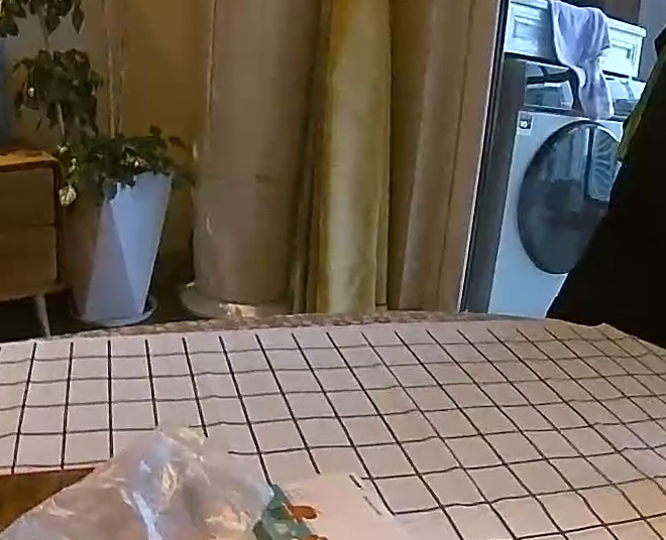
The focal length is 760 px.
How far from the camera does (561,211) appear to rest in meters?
2.186

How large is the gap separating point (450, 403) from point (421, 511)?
0.586 feet

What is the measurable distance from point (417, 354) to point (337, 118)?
44.44 inches

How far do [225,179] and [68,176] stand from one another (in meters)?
0.415

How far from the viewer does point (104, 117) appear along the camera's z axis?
6.310 ft

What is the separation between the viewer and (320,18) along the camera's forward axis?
6.036 feet

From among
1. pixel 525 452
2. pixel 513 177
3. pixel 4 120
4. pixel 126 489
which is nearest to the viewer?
pixel 126 489

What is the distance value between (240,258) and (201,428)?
1430 millimetres

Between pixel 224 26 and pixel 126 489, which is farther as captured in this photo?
pixel 224 26

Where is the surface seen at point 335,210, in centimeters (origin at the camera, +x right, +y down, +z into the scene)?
(0.6, -14.9, 186.8)

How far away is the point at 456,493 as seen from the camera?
1.779 ft

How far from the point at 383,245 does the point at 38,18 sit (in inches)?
42.47

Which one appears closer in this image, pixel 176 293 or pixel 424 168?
pixel 424 168

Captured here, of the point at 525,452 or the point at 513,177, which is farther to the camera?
the point at 513,177

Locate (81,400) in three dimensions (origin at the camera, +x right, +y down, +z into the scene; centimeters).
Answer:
(-22.1, 11.0, 63.1)

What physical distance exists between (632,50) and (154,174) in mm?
1509

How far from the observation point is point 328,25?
1.796m

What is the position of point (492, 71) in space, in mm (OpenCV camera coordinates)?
(385, -494, 1781)

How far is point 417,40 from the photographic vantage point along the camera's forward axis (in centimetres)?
181.6

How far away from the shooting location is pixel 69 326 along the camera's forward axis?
189.3cm

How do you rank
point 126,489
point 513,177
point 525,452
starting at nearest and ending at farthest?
1. point 126,489
2. point 525,452
3. point 513,177

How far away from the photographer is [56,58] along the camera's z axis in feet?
5.887

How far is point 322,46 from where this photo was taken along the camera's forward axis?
183.2 cm
